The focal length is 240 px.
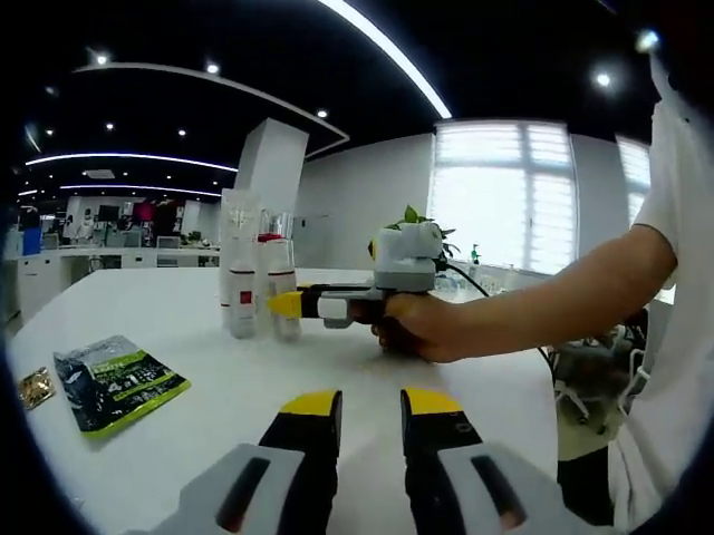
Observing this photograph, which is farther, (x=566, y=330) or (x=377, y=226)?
(x=377, y=226)

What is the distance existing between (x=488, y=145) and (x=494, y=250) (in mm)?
1196

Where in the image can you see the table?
(223, 412)

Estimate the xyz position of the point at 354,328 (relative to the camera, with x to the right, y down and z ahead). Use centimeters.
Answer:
(-2.0, 7.0, 35.5)

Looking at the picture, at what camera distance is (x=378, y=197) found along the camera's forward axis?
2.85m

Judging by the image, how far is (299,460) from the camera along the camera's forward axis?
54 mm

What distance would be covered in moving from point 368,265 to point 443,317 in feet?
8.85

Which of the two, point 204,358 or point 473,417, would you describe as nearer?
point 473,417

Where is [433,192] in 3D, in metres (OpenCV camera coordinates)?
(0.744, -1.015, 2.457)

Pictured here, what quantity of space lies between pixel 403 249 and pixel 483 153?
260.8 centimetres

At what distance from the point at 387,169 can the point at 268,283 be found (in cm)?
292.1

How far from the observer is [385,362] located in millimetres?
247

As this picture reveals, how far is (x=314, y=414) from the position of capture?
0.08m

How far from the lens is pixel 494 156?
2003 mm

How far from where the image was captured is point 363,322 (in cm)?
24.6

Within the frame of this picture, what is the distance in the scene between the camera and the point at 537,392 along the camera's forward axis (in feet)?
0.58

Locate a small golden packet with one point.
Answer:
[37,385]

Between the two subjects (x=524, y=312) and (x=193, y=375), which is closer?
(x=193, y=375)

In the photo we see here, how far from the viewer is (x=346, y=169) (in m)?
3.18

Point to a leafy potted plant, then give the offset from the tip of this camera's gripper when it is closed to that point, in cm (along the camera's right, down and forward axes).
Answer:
[411, 213], offset (22.1, -39.6, 101.3)
